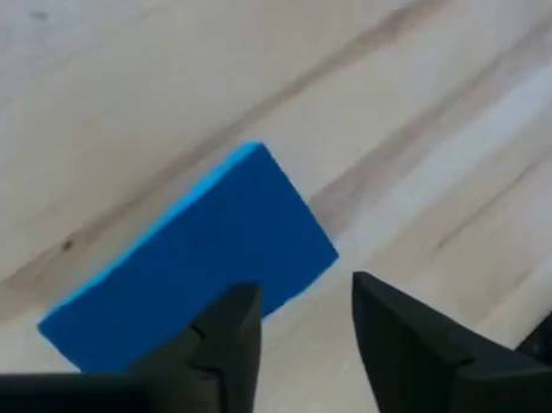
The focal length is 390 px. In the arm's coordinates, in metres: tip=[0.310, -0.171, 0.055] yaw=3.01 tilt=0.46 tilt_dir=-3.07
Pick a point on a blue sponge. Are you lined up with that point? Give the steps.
Blue sponge: at (238, 234)
Spot straight below the gripper: (250, 247)
Offset right in the picture ≈ -0.004 m
Offset up in the picture ≈ 0.006 m
Picture right, in the arm's axes = (cos(yaw), sin(yaw)) = (cos(3.01), sin(3.01)) = (-0.991, 0.131)
Picture up, in the arm's axes = (-sin(yaw), cos(yaw)) = (-0.131, -0.991)
Move = offset right * picture right + offset up * picture up = -0.004 * (-0.991, 0.131) + 0.006 * (-0.131, -0.991) = (0.003, -0.006) m
New position = tip + move = (0.310, -0.171) + (0.003, -0.006) = (0.313, -0.177) m
Distance to move = sqrt(0.003^2 + (-0.006)^2) = 0.007 m
Lined up (within 0.02 m)? 0.007 < 0.02, so yes
